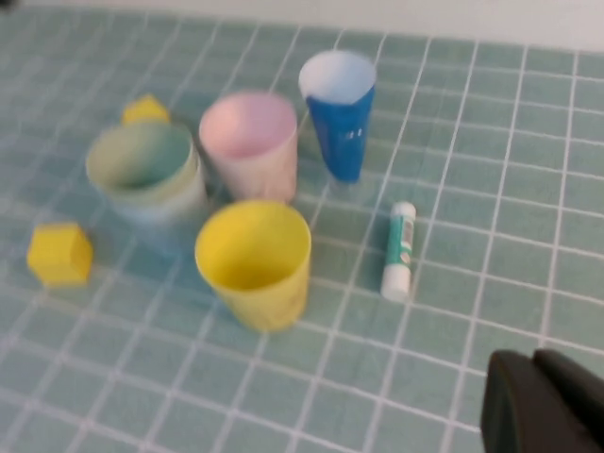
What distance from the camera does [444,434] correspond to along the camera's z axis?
0.405 metres

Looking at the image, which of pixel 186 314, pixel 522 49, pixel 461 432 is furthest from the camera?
pixel 522 49

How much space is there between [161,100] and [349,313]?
32.7 centimetres

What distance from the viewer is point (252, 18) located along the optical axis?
69.2 cm

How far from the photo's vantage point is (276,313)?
41.9 cm

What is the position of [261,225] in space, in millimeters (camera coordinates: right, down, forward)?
(-25, -8, 432)

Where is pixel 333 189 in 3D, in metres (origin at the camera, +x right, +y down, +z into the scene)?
(0.036, -0.043, 0.533)

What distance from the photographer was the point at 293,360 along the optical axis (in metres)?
0.441

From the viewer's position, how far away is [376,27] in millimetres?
659

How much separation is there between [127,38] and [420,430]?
0.555 m

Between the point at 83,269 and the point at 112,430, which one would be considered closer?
the point at 112,430

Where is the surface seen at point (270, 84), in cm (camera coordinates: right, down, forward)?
(-2.7, -16.5, 62.4)

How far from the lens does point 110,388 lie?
440 mm

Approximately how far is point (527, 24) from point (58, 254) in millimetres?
514

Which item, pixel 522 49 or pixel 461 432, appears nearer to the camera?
pixel 461 432

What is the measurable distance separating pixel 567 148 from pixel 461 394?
0.266 m

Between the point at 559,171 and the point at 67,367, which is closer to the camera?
the point at 67,367

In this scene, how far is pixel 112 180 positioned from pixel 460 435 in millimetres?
324

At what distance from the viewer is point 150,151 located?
47.3cm

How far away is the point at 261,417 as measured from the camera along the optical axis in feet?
1.377

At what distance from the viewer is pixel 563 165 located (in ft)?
1.728

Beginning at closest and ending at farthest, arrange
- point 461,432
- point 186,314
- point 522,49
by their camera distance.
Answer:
point 461,432
point 186,314
point 522,49

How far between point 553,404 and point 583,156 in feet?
1.656
